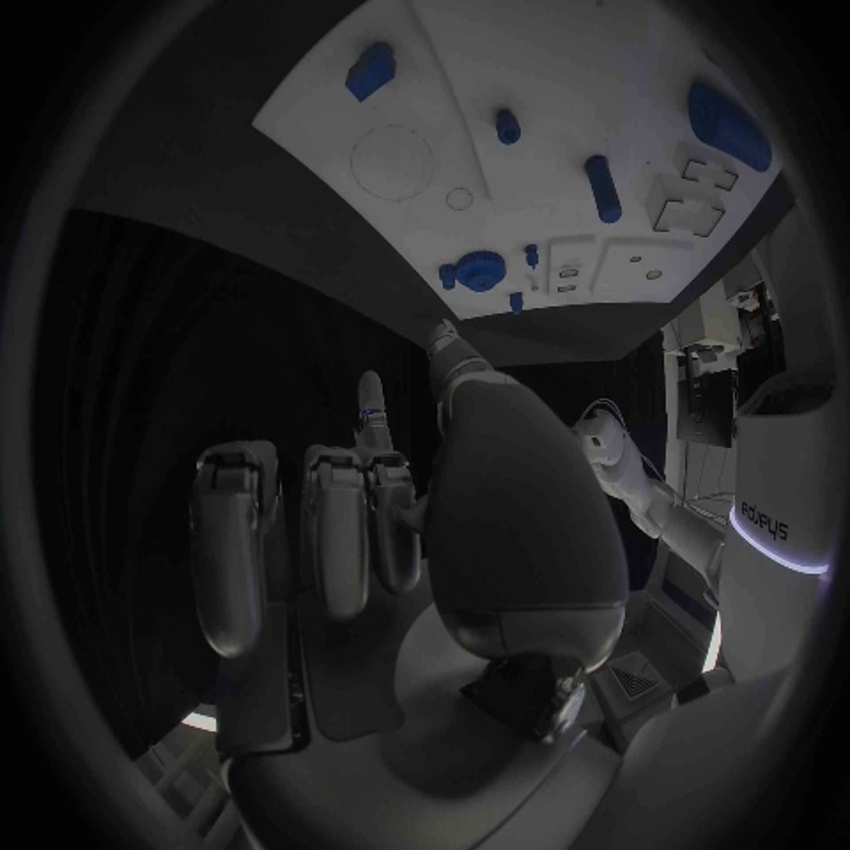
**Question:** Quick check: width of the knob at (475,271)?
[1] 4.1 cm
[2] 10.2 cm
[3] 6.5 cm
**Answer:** 1

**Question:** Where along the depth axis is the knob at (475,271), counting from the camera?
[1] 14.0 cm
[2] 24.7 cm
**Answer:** 2

